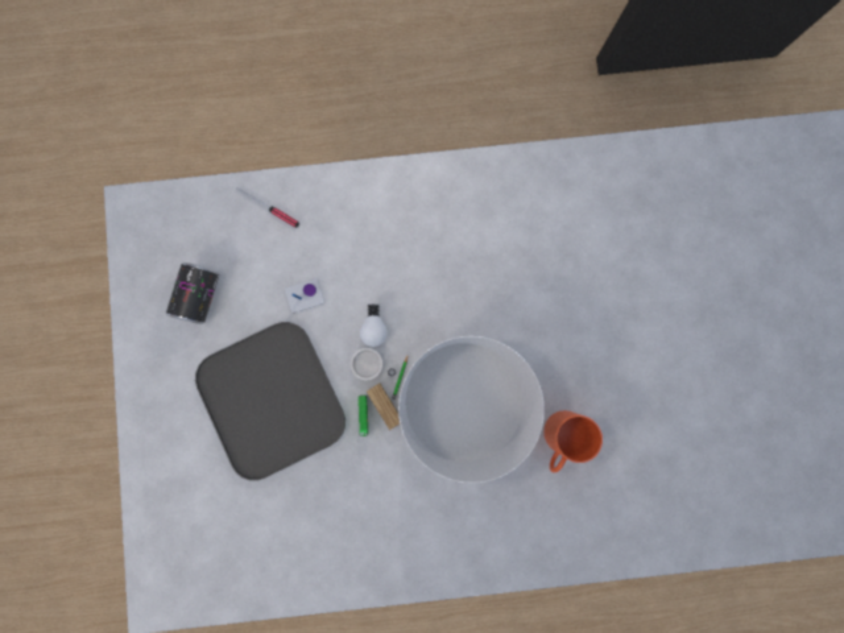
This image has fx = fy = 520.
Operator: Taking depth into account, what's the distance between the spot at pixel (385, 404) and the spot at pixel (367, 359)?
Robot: ~10.0 centimeters.
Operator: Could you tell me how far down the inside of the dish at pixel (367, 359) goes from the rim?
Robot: ~1.6 centimeters.
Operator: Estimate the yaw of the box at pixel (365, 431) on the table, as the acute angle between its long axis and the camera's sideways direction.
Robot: ~87 degrees.
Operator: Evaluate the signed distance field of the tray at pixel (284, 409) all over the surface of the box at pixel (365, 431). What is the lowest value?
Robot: ~3.0 centimeters.
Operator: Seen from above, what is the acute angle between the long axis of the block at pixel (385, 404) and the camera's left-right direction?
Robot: ~58 degrees.
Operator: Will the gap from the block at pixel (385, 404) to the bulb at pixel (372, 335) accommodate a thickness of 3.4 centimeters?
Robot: Yes.
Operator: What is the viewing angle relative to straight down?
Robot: ~5 degrees.
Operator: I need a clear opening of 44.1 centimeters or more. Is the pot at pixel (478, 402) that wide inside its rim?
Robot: No.
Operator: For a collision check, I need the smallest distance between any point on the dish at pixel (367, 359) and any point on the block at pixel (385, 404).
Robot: ~1.4 centimeters.
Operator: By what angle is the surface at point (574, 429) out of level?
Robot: ~0 degrees.
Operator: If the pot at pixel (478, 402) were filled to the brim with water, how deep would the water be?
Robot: ~15.3 centimeters.
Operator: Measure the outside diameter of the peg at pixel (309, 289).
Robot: ~2.7 centimeters.
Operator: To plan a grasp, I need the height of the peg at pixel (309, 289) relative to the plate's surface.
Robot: ~0.8 centimeters.
